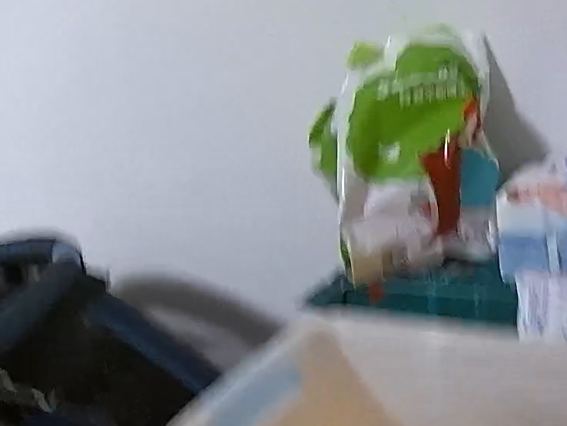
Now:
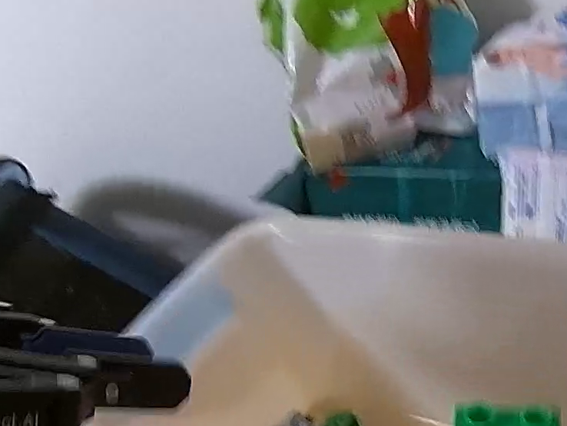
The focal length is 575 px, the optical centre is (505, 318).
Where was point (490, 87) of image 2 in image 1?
[509, 219]
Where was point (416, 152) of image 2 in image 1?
[444, 274]
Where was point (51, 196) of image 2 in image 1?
[102, 281]
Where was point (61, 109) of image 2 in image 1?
[107, 200]
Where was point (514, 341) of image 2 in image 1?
[529, 421]
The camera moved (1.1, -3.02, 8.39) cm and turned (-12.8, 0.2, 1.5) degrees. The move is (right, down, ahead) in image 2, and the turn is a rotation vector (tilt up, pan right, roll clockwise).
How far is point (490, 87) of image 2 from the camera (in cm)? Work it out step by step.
In image 1: (509, 219)
Lens distortion: too large to triangulate
Estimated depth ≈ 44.3 cm
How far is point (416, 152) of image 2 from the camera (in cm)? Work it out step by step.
In image 1: (444, 274)
Lens distortion: too large to triangulate
Estimated depth ≈ 51.3 cm
